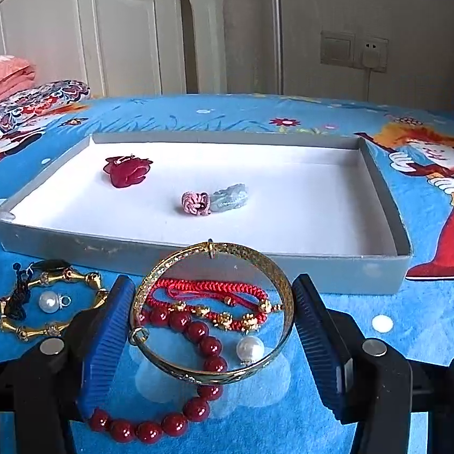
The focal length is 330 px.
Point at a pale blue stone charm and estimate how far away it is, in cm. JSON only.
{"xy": [232, 196], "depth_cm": 25.9}
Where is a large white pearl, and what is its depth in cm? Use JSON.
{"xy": [251, 349], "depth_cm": 14.9}
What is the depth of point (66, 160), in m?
0.319
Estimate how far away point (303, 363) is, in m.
0.149
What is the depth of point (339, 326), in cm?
8.0
